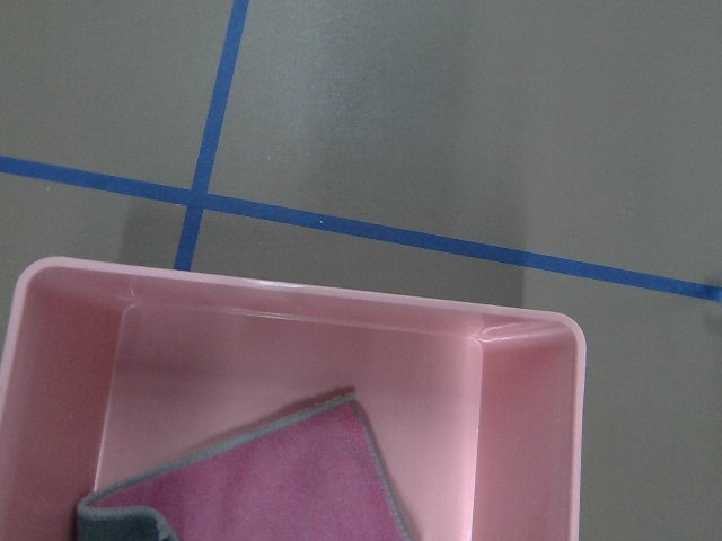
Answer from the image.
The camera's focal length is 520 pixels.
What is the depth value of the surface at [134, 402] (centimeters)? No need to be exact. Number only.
30

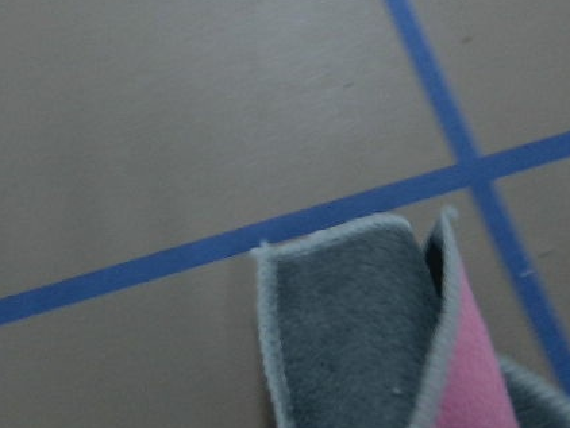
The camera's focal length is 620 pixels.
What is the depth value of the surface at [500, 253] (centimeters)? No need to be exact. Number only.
24

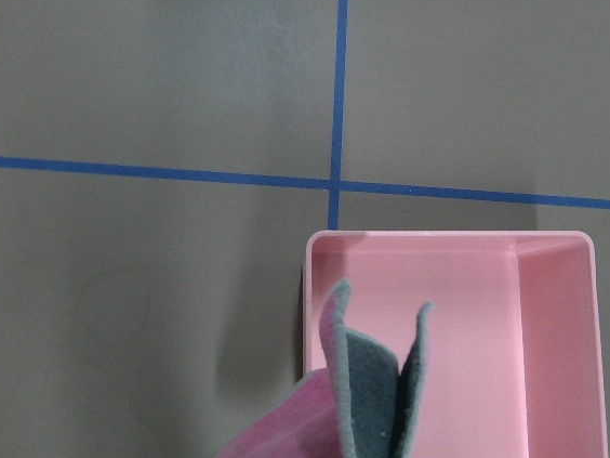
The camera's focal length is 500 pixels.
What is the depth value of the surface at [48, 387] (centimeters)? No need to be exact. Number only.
45

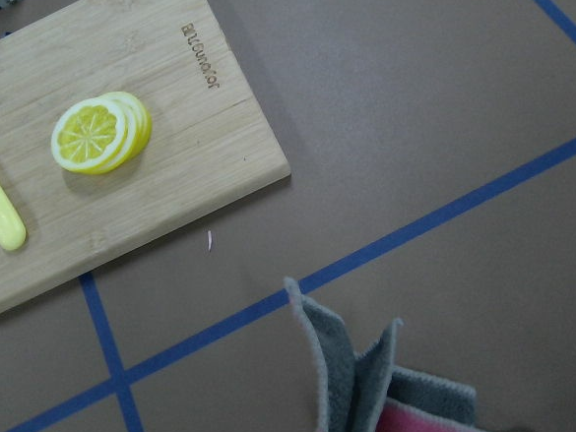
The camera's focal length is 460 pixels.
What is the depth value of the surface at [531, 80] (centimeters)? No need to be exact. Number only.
32

